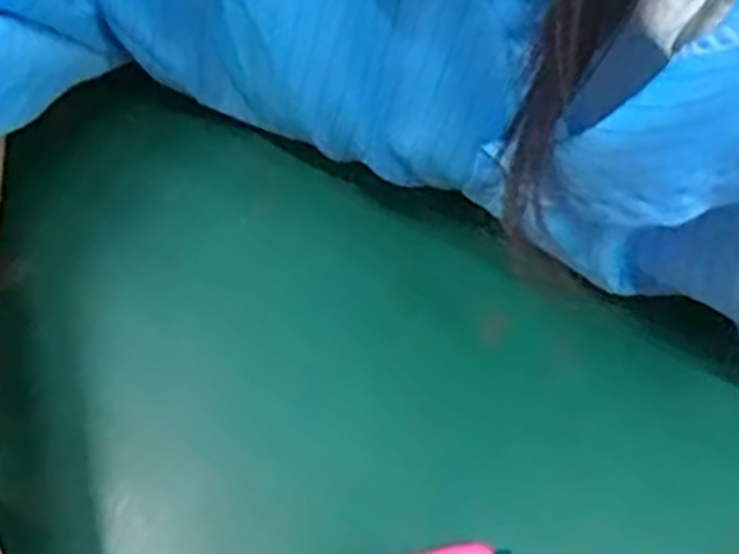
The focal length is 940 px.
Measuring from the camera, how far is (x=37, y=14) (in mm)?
259

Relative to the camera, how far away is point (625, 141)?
20.0cm

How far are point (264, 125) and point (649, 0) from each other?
0.431ft

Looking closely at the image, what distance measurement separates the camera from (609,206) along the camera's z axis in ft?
0.713

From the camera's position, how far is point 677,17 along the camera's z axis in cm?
20.5

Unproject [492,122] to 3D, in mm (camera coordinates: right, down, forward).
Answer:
(32, -41, 250)

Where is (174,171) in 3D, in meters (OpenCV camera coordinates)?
(-0.063, -0.034, 0.302)

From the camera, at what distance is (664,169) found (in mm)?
203

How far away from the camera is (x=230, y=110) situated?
0.300 metres

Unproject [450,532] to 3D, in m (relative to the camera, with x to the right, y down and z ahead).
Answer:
(0.023, 0.073, 0.272)

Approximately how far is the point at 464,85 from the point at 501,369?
0.286 feet

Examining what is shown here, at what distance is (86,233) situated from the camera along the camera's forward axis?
29.4 centimetres

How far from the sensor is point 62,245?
291mm

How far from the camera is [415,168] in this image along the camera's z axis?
26.7 centimetres
